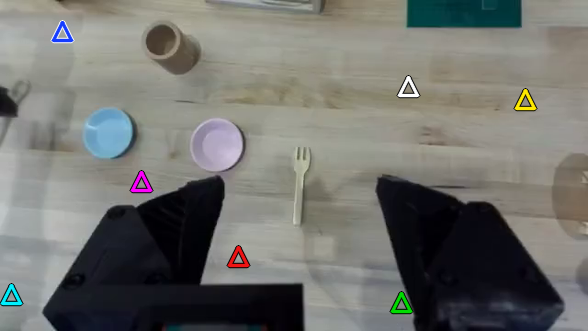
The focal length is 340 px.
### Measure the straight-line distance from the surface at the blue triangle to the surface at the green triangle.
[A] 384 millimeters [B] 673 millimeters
[B] 673 millimeters

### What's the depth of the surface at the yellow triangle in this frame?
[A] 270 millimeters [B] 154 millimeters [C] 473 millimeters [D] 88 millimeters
[C] 473 millimeters

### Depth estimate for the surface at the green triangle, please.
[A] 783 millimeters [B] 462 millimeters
[B] 462 millimeters

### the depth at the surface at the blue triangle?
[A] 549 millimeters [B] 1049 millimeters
[A] 549 millimeters

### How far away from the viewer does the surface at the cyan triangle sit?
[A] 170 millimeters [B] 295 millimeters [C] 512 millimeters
[C] 512 millimeters

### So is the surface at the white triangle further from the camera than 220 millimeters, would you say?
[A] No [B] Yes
[B] Yes

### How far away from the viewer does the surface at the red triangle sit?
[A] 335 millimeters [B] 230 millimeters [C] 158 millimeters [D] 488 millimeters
[D] 488 millimeters

